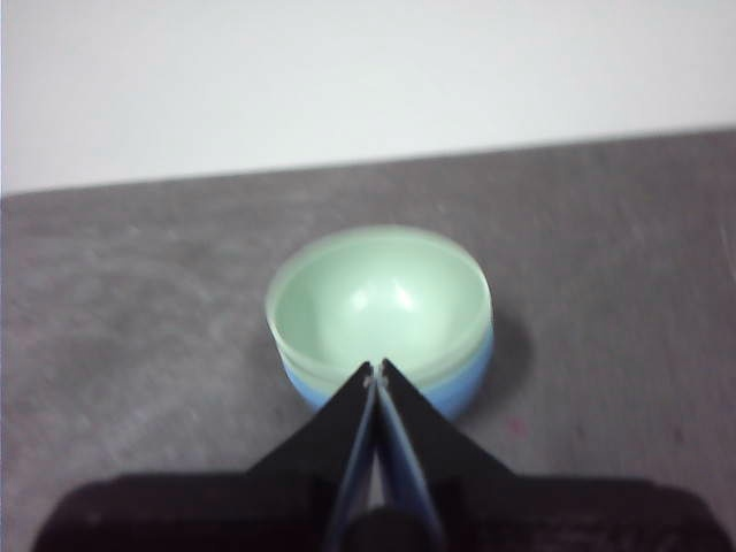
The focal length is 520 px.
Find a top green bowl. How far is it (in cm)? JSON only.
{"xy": [372, 293], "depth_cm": 40.2}
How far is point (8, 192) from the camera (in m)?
0.93
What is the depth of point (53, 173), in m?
0.89
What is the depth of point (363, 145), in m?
0.77
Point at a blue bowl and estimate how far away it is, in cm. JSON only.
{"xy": [451, 396], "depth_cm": 29.7}
